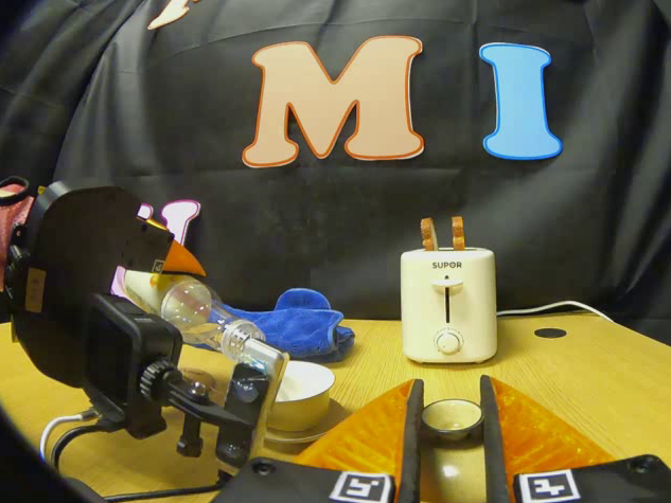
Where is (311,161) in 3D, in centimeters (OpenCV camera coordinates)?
(-5.9, -21.0, 69.7)

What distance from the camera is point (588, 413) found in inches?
8.43

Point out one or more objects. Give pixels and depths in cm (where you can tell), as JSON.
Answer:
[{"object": "blue cloth", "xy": [300, 323], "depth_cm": 51.8}, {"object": "cream toaster", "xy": [447, 304], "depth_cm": 40.4}, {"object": "small teacup lid", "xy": [452, 418]}, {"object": "tilted bottle", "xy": [206, 317]}]

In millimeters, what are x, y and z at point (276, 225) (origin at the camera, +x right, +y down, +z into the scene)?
(-132, -62, 737)

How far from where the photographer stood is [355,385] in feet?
1.248

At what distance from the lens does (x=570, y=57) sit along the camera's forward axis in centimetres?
52.7

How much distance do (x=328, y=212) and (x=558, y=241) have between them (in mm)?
474

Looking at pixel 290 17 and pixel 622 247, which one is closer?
pixel 622 247

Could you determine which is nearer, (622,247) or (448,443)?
(448,443)

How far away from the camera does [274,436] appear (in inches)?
9.81

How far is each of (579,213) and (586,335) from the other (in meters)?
0.280

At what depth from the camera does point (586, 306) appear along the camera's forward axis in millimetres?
537

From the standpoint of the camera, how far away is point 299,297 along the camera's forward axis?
0.628 metres

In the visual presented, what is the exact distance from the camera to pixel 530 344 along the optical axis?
445 mm

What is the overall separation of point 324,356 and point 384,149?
1.495 ft

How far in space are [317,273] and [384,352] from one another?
0.284m

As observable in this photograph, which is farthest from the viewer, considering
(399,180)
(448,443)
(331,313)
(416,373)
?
(399,180)

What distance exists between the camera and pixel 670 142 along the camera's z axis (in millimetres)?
399
